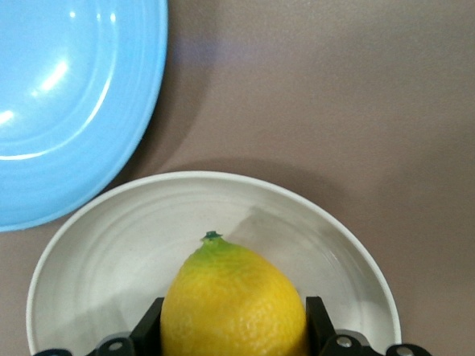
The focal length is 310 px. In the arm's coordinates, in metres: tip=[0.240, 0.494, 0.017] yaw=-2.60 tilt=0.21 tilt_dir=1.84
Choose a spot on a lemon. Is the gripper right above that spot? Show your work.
Lemon: pixel (235, 329)
Where the gripper would land: (242, 284)
Offset right in the picture: about 0.005 m, ignoring height (the point only appears left of the landing spot because of the viewpoint)
Offset up in the picture: about 0.028 m, ignoring height (the point only appears below the landing spot because of the viewpoint)
Picture right, in the arm's axes = (cos(yaw), sin(yaw)) = (cos(-2.60), sin(-2.60)) = (-0.857, -0.516)
Picture up, in the arm's axes = (-sin(yaw), cos(yaw)) = (0.516, -0.857)
Move = offset right * picture right + offset up * picture up = 0.005 * (-0.857, -0.516) + 0.028 * (0.516, -0.857) = (0.010, -0.027) m
New position = tip + move = (0.240, 0.494) + (0.010, -0.027) = (0.250, 0.467) m
Distance to move = sqrt(0.010^2 + (-0.027)^2) = 0.029 m
Lined up (within 0.02 m)? 0.029 >= 0.02, so no
